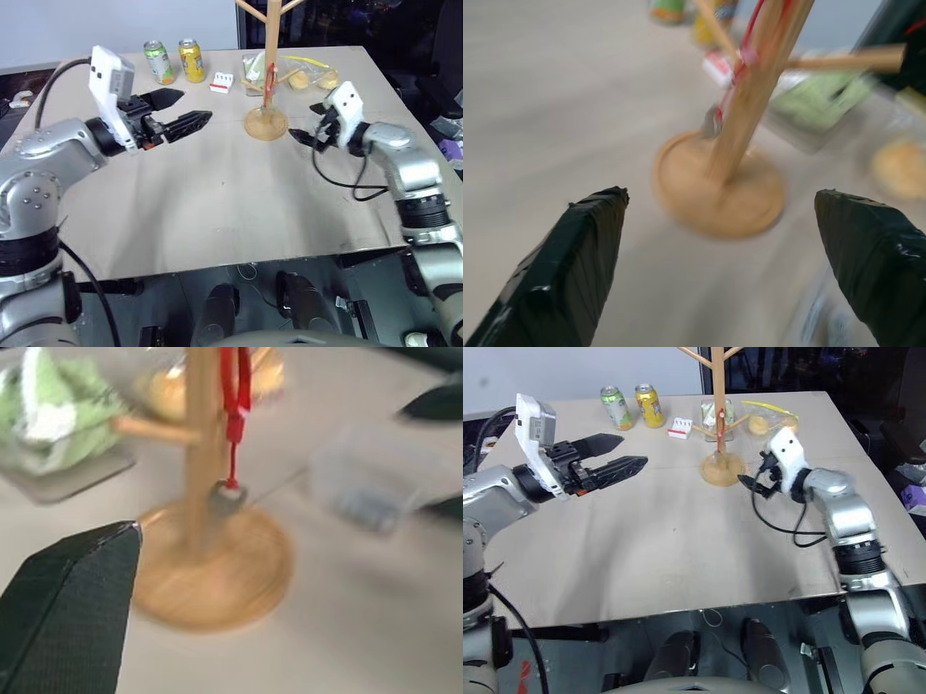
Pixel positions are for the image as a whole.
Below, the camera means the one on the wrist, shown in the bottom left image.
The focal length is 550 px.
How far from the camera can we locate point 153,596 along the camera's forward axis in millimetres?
382

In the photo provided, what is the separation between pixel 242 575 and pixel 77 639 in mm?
323

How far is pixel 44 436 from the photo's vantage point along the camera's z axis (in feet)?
1.531

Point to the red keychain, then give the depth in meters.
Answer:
(235, 371), 0.308 meters

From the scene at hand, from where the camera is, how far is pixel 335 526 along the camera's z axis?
45.4cm

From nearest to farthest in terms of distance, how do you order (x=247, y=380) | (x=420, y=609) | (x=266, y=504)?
(x=247, y=380)
(x=420, y=609)
(x=266, y=504)

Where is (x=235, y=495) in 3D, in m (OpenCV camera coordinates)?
(0.003, -0.017, 0.382)

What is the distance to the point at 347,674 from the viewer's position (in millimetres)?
341

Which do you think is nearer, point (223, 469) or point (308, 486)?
point (223, 469)

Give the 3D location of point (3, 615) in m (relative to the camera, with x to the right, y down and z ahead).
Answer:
(-0.027, 0.011, 0.070)

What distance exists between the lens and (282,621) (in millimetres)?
376

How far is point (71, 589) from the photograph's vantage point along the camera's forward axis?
2.97 inches

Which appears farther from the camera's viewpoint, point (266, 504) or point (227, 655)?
point (266, 504)

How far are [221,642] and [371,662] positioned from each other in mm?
97

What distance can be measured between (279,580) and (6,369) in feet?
1.029

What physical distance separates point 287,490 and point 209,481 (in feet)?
0.428

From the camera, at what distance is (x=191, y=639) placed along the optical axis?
1.188ft

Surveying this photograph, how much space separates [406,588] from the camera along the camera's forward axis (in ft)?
1.307
